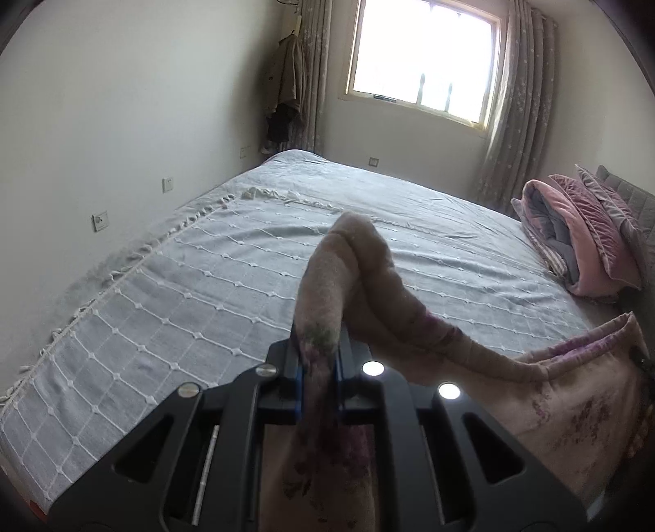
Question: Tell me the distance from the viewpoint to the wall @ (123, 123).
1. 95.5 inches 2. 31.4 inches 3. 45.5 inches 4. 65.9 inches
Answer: 2

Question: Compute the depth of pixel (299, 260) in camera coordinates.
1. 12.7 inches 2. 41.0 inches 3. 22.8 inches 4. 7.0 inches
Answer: 3

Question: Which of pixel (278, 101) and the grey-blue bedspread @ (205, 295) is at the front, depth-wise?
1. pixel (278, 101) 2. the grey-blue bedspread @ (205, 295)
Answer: 2

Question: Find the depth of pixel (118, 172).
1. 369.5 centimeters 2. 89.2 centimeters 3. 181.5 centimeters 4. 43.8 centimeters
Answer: 2

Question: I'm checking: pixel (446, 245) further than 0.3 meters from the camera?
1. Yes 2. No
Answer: 1

